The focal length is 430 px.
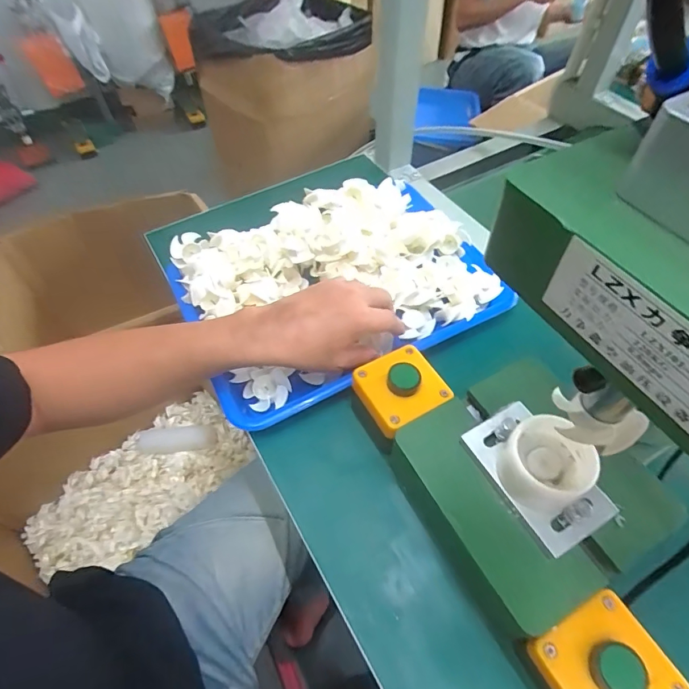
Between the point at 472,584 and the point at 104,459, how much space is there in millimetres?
907

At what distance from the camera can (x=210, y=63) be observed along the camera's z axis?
1.42 meters

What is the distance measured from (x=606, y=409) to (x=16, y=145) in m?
2.55

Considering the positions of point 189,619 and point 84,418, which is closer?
point 84,418

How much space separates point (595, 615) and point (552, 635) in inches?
1.24

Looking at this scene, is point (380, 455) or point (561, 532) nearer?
point (561, 532)

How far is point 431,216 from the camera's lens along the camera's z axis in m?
0.52

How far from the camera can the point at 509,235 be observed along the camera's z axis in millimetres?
160

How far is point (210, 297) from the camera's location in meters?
0.45

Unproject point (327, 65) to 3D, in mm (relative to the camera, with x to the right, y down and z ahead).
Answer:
(-54, -876, 1357)

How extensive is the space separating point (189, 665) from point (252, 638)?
4.18 inches

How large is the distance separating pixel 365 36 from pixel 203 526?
1.52m

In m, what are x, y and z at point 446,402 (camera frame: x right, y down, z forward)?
(0.086, 0.049, 0.365)

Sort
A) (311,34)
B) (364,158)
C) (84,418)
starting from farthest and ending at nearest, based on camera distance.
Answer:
(311,34) → (364,158) → (84,418)

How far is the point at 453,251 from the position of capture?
0.52 m

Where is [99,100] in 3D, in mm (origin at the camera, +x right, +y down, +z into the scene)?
(-1233, -1227, 2176)

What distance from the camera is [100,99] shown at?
7.181 ft

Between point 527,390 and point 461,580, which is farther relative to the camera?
point 527,390

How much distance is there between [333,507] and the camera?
1.250 ft

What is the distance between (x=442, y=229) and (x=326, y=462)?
294 mm

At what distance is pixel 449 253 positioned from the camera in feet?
1.70

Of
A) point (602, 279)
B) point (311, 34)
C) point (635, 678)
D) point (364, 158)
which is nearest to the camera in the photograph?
point (602, 279)

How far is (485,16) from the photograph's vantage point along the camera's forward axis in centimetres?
158.2
